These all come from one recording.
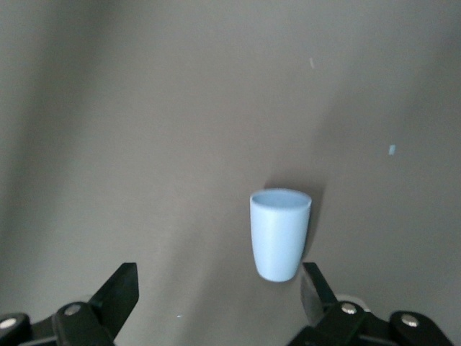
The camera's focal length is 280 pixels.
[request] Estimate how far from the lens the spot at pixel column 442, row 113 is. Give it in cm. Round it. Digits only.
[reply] 34
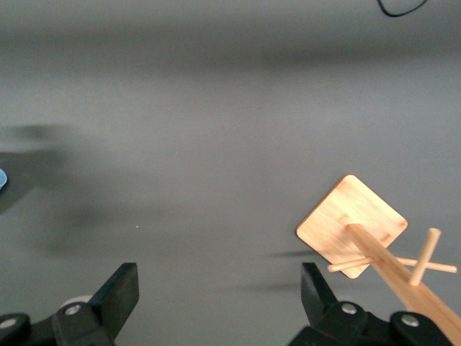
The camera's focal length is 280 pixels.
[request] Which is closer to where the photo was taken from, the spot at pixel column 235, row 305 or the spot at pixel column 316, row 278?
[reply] spot at pixel column 316, row 278
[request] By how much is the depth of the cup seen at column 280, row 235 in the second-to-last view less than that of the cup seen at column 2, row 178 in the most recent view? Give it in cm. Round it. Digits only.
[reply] 22
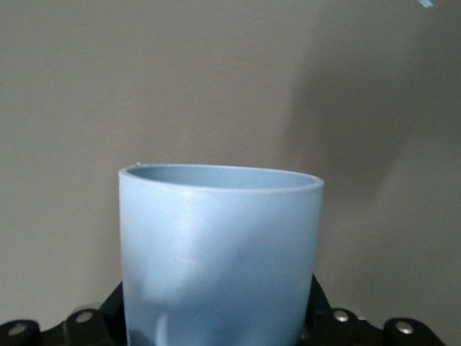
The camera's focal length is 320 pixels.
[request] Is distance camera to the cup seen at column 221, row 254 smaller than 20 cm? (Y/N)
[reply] Y
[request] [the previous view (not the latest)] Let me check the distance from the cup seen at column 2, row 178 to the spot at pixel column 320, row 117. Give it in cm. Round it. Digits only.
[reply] 66
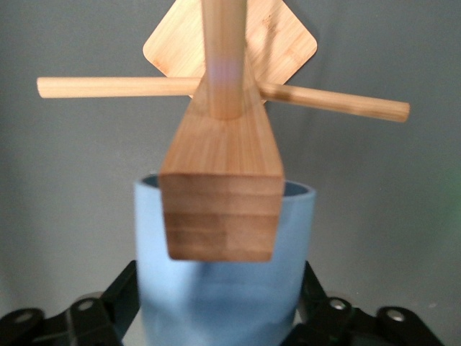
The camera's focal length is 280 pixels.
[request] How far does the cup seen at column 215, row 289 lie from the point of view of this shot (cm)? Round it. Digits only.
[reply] 10
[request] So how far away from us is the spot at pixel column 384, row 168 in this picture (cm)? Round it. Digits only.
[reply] 43
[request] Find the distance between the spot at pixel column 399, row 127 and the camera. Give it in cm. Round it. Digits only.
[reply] 40
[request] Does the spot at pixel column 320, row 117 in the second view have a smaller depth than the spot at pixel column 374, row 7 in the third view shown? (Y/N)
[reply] N
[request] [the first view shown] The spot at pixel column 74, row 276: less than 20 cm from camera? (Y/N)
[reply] N
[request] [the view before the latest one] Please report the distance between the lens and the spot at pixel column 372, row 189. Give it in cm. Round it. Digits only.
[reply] 28
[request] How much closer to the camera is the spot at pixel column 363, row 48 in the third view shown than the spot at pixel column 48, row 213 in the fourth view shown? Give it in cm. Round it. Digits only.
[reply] 24
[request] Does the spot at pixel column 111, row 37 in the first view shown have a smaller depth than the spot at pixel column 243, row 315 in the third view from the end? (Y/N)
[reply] Y
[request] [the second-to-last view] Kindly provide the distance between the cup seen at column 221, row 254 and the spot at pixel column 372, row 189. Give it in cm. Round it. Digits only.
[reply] 23
